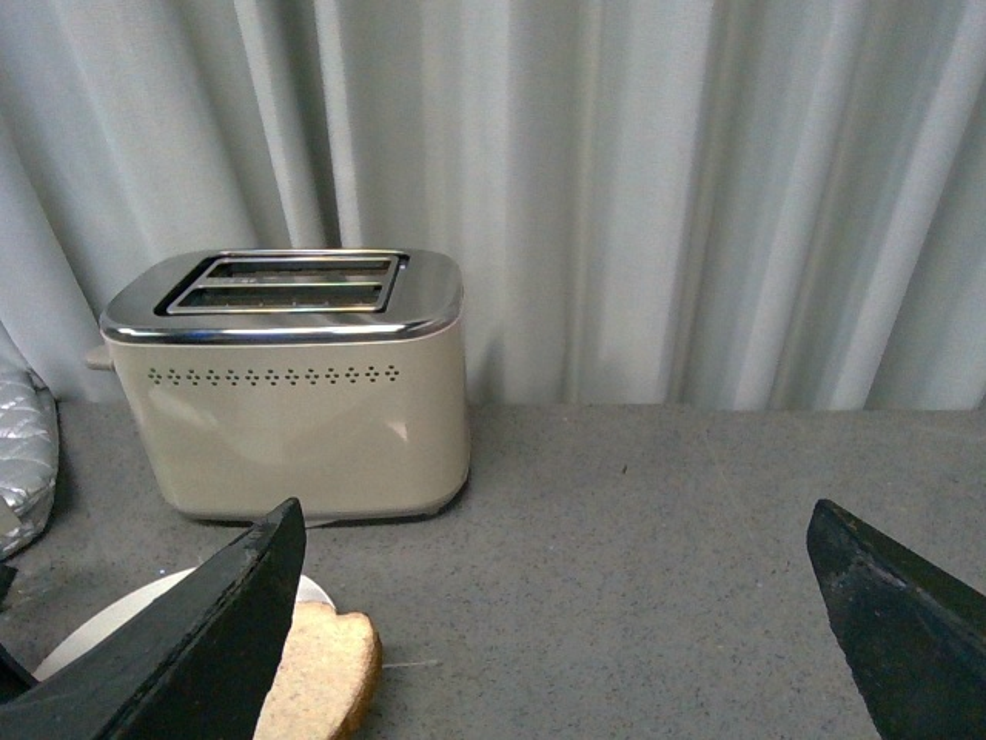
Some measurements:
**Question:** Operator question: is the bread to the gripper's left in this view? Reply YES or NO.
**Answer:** YES

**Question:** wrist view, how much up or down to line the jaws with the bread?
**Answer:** Moving 25.0 centimeters down aligns it.

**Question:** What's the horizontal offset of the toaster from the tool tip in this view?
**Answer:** 14.7 centimeters to the left.

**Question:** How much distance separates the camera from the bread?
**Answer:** Roughly 35.1 centimeters.

